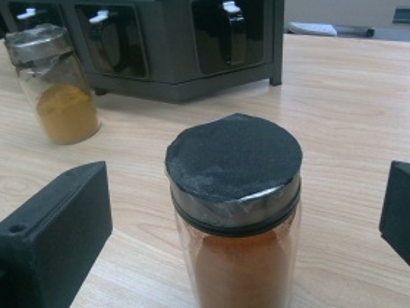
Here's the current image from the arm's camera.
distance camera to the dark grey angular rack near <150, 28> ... 328mm.
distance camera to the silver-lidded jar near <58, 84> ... 295mm.
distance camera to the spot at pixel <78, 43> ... 387mm.
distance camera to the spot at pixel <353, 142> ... 290mm.
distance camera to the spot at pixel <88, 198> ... 81mm.
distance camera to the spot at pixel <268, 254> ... 123mm.
